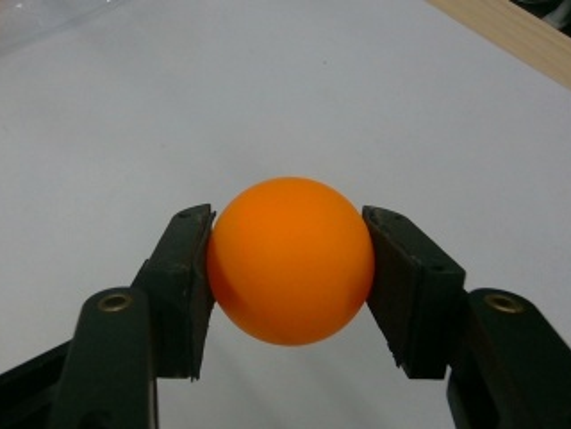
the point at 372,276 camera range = 8.7cm
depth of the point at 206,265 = 8.3cm
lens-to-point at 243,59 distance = 25.6cm
